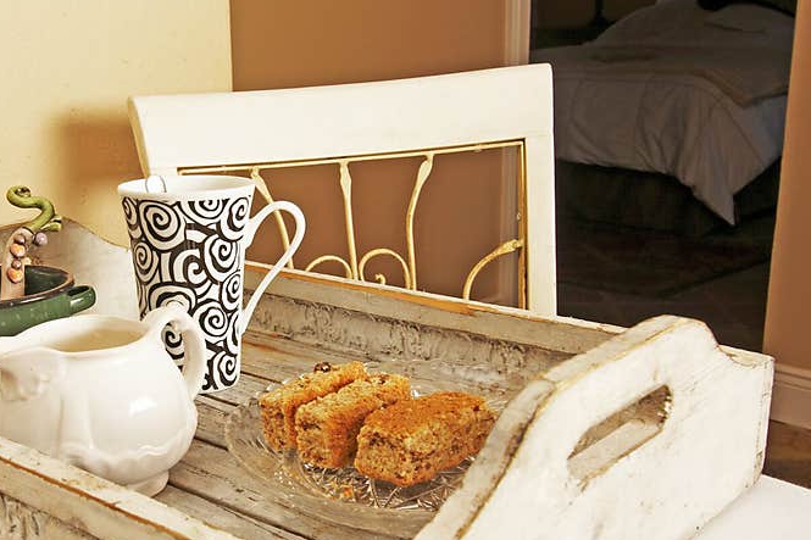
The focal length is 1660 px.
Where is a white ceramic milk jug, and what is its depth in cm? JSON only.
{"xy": [100, 394], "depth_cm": 80.3}
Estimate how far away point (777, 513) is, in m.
0.851
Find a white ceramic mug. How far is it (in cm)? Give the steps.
Location: (201, 257)
Opposite edges: (179, 177), (231, 384)
Size in pixels = sqrt((231 - 179)**2 + (384 - 177)**2) = 213 px
True size ~ 12.3 cm
Distance from the camera = focal length * true size / size in pixels = 1660 * 12.3 / 213 = 95.9 cm
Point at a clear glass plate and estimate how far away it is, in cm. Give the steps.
Location: (348, 482)
Opposite edges: (260, 486), (518, 387)
Size in pixels = sqrt((518 - 260)**2 + (486 - 387)**2) = 276 px
True size ~ 13.8 cm
Distance from the camera = focal length * true size / size in pixels = 1660 * 13.8 / 276 = 83.0 cm
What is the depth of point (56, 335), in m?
0.859
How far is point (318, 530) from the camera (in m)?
0.793
